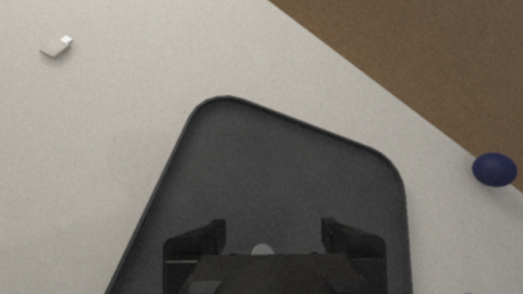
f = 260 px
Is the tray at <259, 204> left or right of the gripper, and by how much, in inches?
0.5 inches left
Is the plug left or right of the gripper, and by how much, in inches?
7.7 inches left
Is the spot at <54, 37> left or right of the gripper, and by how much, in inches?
8.1 inches left
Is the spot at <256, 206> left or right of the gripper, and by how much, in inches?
0.6 inches left
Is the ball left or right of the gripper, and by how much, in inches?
10.2 inches right
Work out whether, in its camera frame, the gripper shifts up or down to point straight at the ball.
Up
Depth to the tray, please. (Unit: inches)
Roughly 8.9 inches
